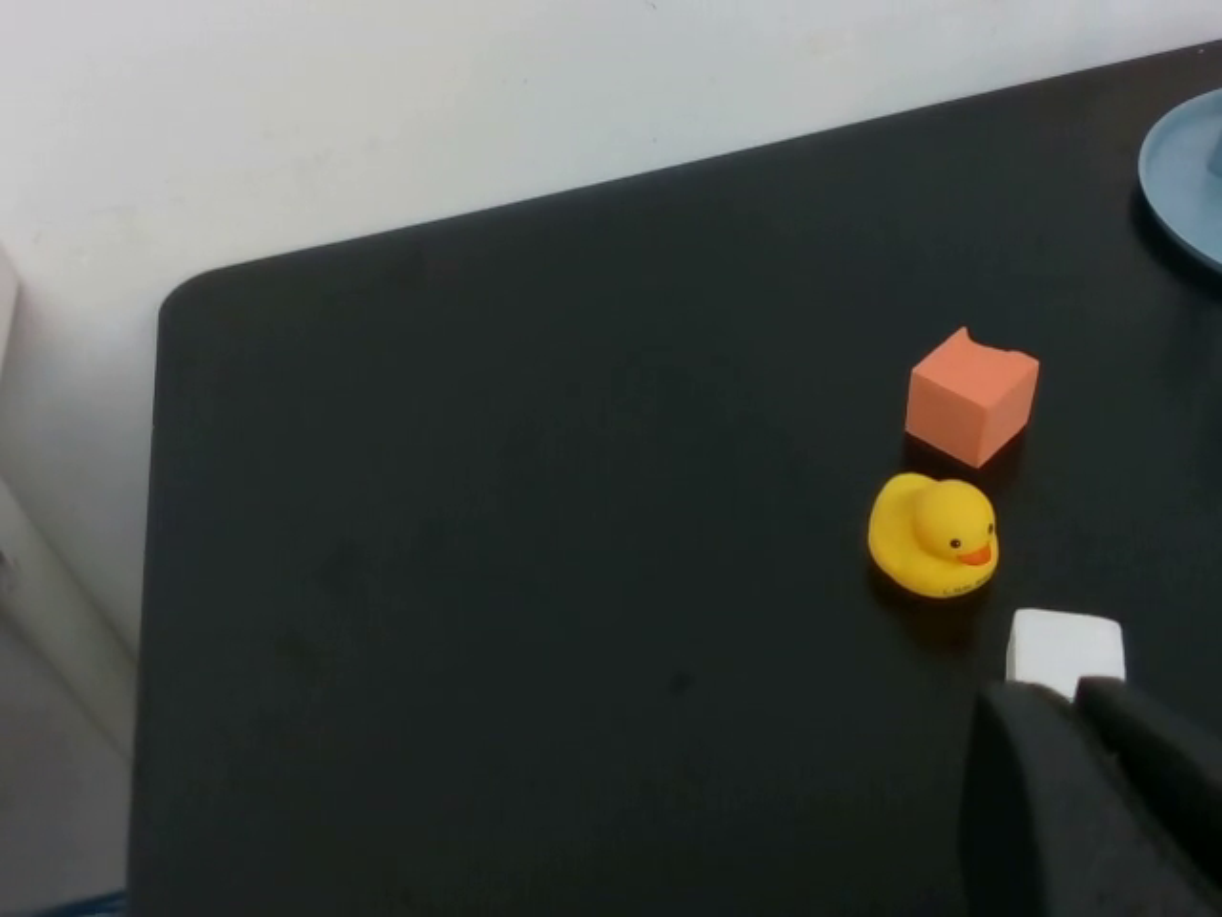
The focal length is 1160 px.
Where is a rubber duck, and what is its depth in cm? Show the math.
Location: (930, 526)
Edge pixels: (869, 535), (995, 535)
Size in pixels = 995 - 869 = 126 px
Real size ≈ 4.8 cm
Distance from the camera = focal length * real size / size in pixels = 1160 * 4.8 / 126 = 44.2 cm
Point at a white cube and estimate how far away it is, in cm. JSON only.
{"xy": [1058, 648], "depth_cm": 40.1}
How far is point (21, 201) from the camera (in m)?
0.605
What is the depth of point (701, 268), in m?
0.616
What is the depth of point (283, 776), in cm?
42.5
